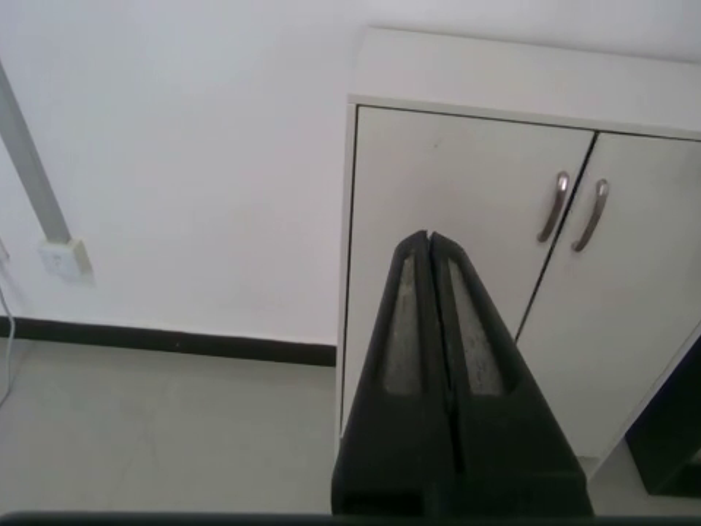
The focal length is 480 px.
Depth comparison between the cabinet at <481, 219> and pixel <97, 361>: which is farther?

pixel <97, 361>

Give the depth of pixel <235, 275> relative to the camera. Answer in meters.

roughly 1.112 meters

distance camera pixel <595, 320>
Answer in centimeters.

roughly 70.4 centimeters

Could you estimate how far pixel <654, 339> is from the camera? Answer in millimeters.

roughly 719 millimeters

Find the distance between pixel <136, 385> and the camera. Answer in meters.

roughly 1.217 meters

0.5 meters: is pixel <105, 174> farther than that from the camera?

yes

